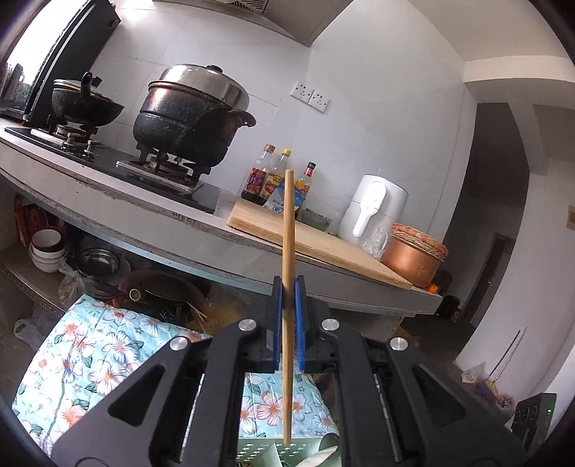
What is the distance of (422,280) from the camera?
56.6cm

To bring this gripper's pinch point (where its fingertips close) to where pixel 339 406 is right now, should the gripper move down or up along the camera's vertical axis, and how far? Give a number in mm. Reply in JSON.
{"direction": "down", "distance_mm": 17}

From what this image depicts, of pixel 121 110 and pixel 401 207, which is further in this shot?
pixel 401 207

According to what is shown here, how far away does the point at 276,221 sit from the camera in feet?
1.659

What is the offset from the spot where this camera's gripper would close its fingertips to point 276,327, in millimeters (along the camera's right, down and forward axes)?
(-5, 4, -51)

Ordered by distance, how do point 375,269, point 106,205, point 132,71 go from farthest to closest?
1. point 132,71
2. point 375,269
3. point 106,205

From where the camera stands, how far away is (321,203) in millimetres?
993

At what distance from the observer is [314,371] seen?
0.067m

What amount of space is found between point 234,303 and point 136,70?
1031 millimetres

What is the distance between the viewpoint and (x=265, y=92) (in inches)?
31.28

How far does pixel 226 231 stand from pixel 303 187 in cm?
61.2

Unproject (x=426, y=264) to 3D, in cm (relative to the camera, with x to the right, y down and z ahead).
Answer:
(40.1, 10.4, 55.2)

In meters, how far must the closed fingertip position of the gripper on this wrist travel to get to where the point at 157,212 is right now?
0.266

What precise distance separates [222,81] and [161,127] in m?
0.167

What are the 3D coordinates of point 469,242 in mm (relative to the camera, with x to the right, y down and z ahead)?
(3913, 305, 3613)

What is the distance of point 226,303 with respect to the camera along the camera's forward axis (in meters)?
0.601

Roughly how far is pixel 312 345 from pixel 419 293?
61.8cm

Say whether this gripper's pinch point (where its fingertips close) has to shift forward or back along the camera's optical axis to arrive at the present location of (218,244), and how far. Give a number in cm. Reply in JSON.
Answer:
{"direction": "forward", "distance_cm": 20.6}

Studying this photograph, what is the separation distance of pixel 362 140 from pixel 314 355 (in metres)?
1.079

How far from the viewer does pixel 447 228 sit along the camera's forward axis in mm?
1356

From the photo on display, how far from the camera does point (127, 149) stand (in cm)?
68.9

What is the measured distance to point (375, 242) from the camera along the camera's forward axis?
698 mm

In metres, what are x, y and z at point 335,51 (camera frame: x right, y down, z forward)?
(0.231, -0.874, 0.809)

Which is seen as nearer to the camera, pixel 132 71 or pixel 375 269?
pixel 375 269

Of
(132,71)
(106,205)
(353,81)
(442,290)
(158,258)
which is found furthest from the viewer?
(442,290)

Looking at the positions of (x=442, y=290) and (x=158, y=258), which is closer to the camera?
(x=158, y=258)

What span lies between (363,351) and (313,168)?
2.921 ft
